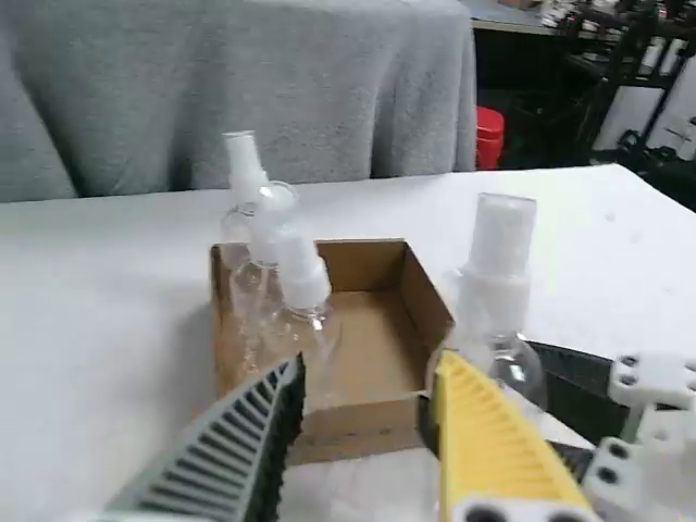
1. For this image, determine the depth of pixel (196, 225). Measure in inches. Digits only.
20.4
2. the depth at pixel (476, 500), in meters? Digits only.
0.077
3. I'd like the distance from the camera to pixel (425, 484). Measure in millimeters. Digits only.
315
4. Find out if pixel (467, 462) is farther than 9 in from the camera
no
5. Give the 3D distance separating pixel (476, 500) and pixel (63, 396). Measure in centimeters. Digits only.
35.8
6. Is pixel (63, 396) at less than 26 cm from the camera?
no
